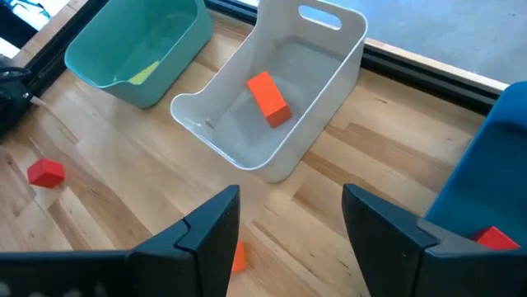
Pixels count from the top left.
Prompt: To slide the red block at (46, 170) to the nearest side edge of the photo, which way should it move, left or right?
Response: Left.

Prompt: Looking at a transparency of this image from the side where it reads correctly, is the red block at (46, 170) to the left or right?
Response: Left.

